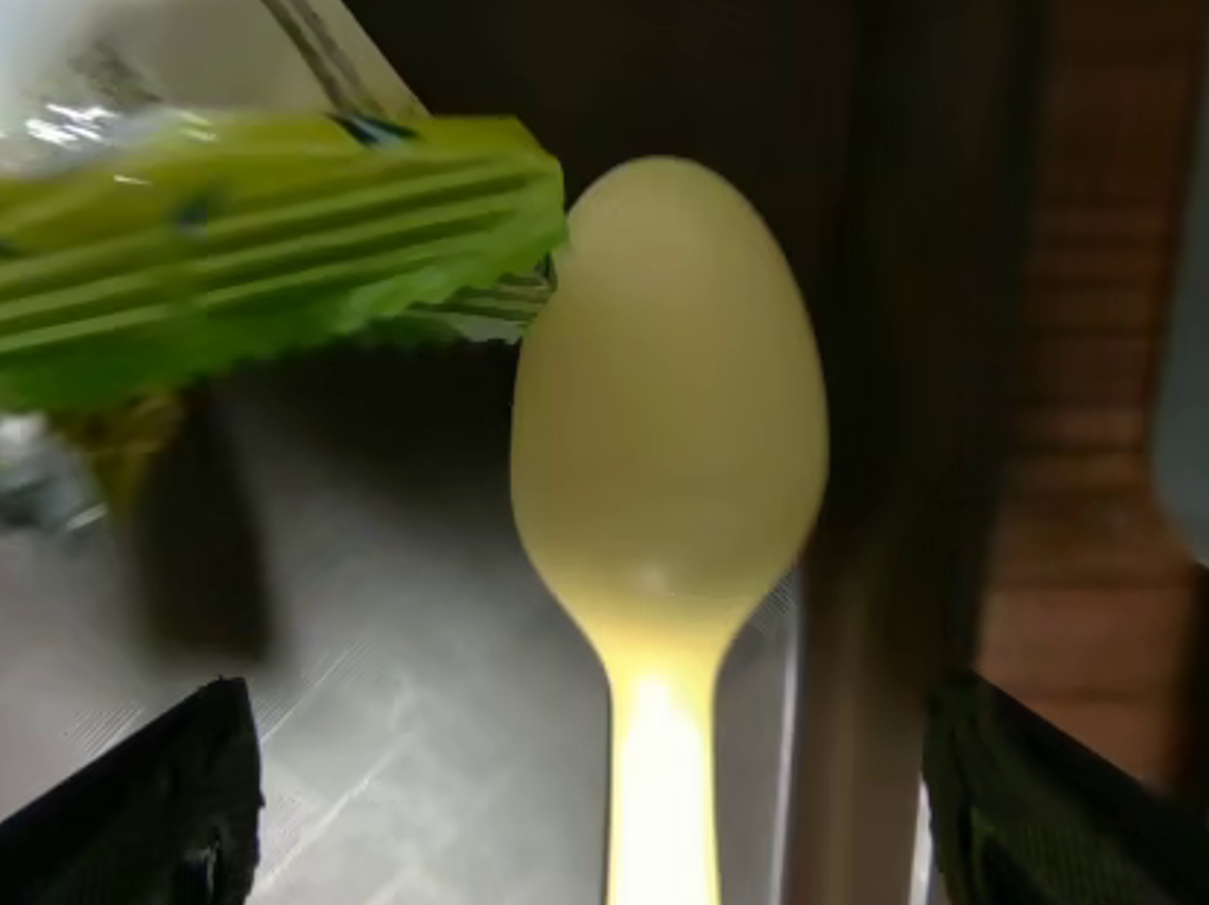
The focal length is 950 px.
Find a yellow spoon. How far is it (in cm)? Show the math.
Location: (670, 442)
Opposite edges: (530, 550), (798, 550)
Size in the image = 798 - 530 = 268 px
Real size ≈ 2.8 cm
Depth = focal length × real size / size in the image = 950 × 2.8 / 268 = 9.9 cm
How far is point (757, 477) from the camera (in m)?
0.097
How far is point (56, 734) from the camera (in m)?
0.101
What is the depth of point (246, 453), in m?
0.098
